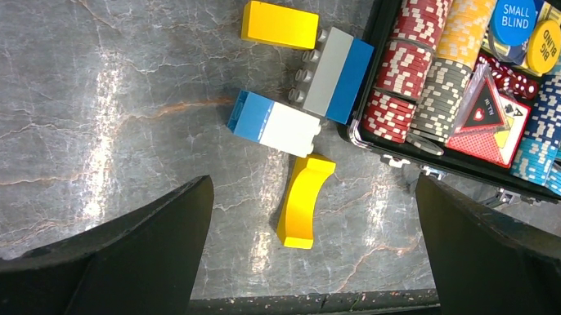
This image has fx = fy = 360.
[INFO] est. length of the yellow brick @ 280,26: 5 cm
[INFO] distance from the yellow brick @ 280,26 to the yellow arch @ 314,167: 11 cm
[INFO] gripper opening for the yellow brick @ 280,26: 3 cm
